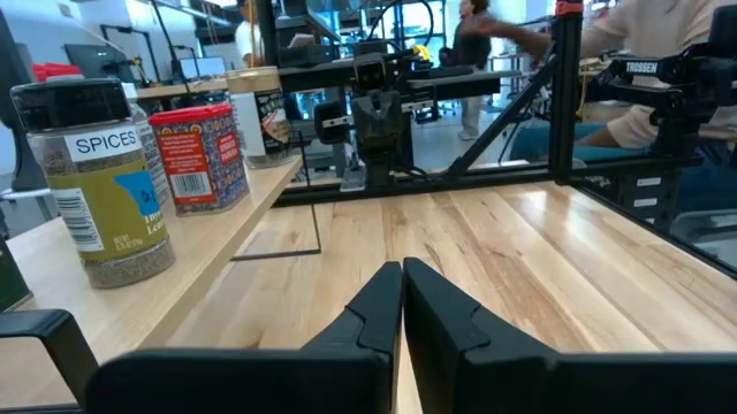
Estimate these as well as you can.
Input: checking depth order, the spot at (359, 217) or the spot at (424, 177) nearer the camera?
Output: Closer: the spot at (359, 217)
Input: How far into the scene is the spot at (89, 123), counting from the camera?
Output: Maybe 18.7 cm.
Input: Judge whether the spot at (240, 331) lies more than 50 cm away from the camera.
Output: No.
Input: 200 cm — is the spot at (451, 166) closer than that to the camera?
Output: Yes.
Input: Please compute the straight-line distance between the spot at (359, 217) and the spot at (240, 331).
Output: Roughly 31.7 cm in a straight line.
Input: Which of the spot at (93, 108) and the spot at (600, 224) is the camera farther from?
Output: The spot at (600, 224) is further away.
